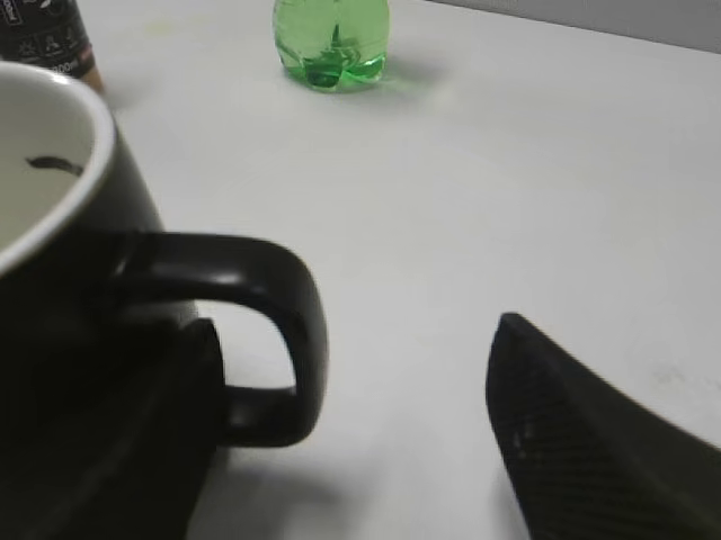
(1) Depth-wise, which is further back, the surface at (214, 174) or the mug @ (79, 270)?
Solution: surface at (214, 174)
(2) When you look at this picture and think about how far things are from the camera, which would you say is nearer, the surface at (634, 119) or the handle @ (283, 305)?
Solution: handle @ (283, 305)
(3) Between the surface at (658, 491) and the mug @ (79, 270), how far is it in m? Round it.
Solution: 0.08
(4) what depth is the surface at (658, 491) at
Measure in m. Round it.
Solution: 0.06
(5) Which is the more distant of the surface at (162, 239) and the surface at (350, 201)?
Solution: surface at (350, 201)
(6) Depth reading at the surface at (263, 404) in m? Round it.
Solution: 0.12
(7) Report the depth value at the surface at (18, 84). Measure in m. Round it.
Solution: 0.11
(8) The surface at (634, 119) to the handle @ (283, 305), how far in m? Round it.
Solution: 0.24
